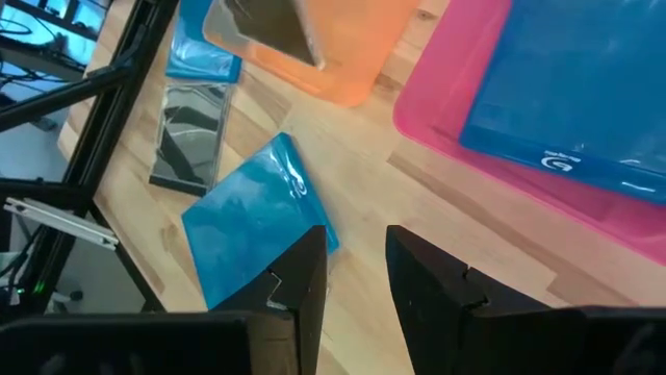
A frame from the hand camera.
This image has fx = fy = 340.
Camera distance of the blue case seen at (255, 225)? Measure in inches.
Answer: I'd say 14.3 in.
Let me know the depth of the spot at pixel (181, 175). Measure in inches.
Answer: 17.3 in, roughly.
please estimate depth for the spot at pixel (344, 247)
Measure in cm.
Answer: 31.8 cm.
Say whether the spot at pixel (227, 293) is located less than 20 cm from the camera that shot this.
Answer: No.
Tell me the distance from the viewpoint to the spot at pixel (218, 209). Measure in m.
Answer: Its depth is about 0.393 m.
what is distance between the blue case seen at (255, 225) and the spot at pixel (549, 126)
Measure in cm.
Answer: Around 27.8 cm, point to point.
